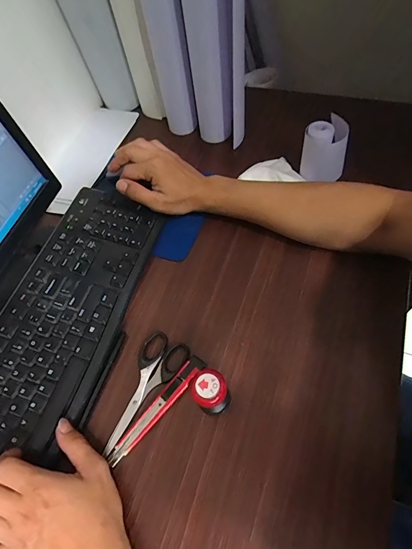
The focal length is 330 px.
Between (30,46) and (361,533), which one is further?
(30,46)

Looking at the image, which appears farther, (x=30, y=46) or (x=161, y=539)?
(x=30, y=46)

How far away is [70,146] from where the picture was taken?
0.68 metres

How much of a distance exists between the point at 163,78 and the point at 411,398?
0.64 meters

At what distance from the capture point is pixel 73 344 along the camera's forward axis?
1.354 feet

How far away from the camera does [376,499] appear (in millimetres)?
427

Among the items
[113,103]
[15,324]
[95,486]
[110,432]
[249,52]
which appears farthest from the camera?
[249,52]

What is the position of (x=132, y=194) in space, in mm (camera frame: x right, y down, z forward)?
(-102, -111, 462)

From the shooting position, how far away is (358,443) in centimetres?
44.0

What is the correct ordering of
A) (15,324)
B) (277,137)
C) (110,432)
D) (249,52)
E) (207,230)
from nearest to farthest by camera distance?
(110,432), (15,324), (207,230), (277,137), (249,52)

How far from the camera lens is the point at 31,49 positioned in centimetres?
52.7

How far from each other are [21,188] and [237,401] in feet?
1.21

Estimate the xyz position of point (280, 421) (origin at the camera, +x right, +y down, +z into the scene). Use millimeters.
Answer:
(86, 170, 386)

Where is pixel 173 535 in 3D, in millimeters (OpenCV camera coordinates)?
(-32, 255, 327)

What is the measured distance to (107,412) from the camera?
386 millimetres

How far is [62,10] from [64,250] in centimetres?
38.0

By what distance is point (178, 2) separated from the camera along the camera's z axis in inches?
17.10

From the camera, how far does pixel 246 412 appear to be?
38.4 cm

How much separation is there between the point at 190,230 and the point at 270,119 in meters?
0.23

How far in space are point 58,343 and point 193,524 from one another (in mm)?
249

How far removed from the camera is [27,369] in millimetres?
398

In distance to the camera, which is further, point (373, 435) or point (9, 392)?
point (373, 435)

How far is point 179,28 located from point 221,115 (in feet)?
0.44
